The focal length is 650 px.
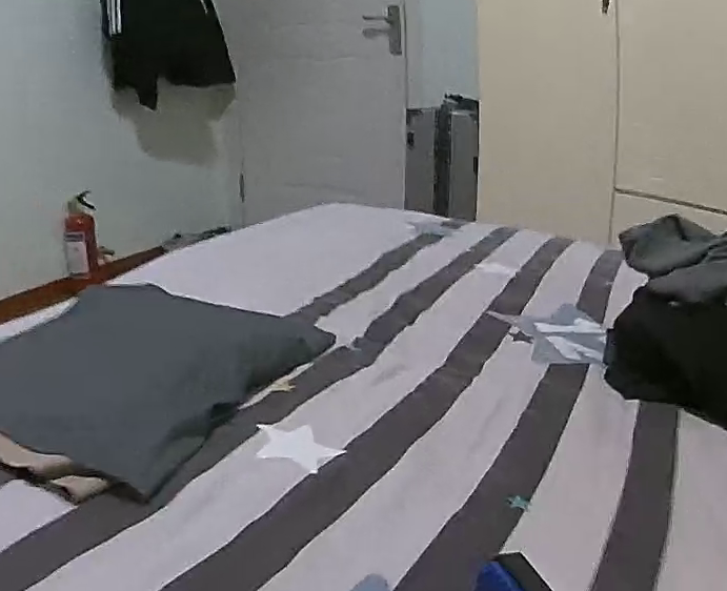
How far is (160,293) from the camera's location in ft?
2.272

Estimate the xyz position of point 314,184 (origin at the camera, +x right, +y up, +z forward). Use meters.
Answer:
(-0.186, 0.440, 2.563)

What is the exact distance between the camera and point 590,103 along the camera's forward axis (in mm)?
1577

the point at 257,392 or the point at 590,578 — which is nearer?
the point at 590,578

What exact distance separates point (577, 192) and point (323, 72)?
3.914 feet

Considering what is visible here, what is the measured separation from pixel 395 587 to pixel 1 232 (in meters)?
1.917

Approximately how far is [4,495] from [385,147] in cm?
216.5

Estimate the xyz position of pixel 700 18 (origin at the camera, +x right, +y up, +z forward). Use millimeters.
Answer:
(892, 697, 1381)

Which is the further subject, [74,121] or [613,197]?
[74,121]

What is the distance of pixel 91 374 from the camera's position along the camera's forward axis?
507 millimetres

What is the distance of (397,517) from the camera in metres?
0.385

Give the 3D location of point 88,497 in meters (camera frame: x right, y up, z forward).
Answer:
(-0.173, -0.130, 0.375)

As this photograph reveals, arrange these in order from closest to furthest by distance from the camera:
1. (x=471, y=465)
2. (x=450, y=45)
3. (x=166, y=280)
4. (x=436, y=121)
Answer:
(x=471, y=465) → (x=166, y=280) → (x=436, y=121) → (x=450, y=45)

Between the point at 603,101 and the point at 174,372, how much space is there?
142.5 cm

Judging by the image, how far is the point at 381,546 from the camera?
0.358m

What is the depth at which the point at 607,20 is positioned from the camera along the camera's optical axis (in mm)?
1492

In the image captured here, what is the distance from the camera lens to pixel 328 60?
7.863ft

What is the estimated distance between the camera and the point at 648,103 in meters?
1.508

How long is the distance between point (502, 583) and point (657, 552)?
32.2 cm

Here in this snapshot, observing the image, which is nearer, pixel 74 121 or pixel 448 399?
pixel 448 399

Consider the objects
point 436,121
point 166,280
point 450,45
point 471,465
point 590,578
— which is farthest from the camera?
point 450,45

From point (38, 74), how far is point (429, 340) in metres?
1.783

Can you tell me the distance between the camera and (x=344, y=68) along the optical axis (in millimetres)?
2379
